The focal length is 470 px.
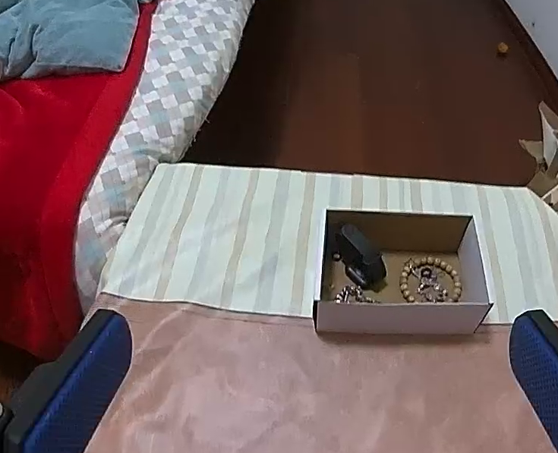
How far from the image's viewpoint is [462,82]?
1.524m

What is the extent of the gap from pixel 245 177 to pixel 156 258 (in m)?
0.172

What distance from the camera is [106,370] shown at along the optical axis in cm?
10.3

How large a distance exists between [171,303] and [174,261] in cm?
6.0

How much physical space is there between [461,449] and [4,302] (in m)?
0.656

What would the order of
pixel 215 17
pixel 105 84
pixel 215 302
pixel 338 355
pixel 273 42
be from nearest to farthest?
pixel 338 355 → pixel 215 302 → pixel 105 84 → pixel 215 17 → pixel 273 42

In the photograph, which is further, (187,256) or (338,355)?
(187,256)

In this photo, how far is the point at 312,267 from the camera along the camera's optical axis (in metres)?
0.548

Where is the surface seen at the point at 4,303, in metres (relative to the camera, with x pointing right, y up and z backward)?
(-0.434, -0.131, -0.638)

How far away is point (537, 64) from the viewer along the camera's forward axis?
1537 mm

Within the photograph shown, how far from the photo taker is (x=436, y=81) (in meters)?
1.529

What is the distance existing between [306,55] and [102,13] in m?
1.018

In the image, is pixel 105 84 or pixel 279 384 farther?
pixel 105 84

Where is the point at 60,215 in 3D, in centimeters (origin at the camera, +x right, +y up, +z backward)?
(-28.0, 0.8, -55.1)

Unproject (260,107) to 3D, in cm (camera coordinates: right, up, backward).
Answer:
(-6.3, 37.7, -145.1)

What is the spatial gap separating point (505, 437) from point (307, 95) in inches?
50.20

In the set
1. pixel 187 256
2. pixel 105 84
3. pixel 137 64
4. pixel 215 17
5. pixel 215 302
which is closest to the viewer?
pixel 215 302

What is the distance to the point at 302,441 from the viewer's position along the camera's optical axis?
0.420 m

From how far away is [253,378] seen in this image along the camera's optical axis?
46.5 centimetres

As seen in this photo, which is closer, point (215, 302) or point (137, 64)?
point (215, 302)

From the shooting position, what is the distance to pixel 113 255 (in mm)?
566

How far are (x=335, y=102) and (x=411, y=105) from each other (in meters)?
0.249

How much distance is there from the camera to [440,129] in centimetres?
136.6
